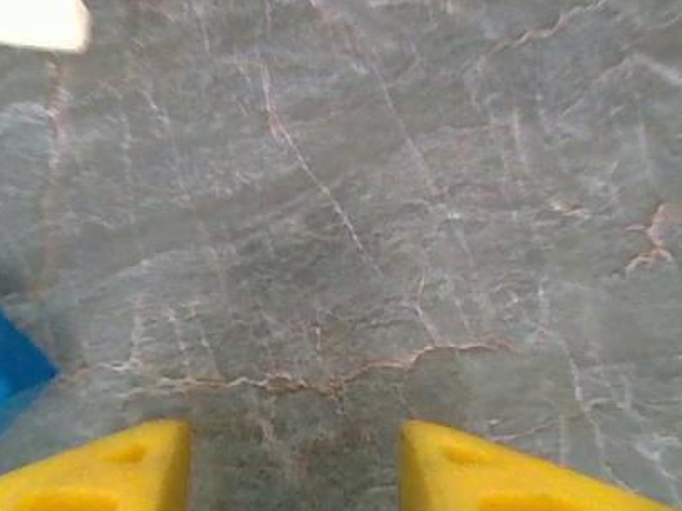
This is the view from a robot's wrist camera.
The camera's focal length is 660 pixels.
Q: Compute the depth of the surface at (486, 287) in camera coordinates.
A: 116 millimetres
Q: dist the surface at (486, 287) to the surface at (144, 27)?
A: 76 millimetres
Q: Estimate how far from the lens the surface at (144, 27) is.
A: 113 millimetres
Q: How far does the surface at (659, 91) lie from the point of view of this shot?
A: 118 millimetres
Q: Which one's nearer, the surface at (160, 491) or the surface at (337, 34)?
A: the surface at (160, 491)
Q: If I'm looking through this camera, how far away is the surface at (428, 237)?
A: 116 millimetres
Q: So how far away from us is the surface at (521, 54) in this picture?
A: 117 millimetres
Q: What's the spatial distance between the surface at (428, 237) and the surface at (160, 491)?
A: 61 millimetres
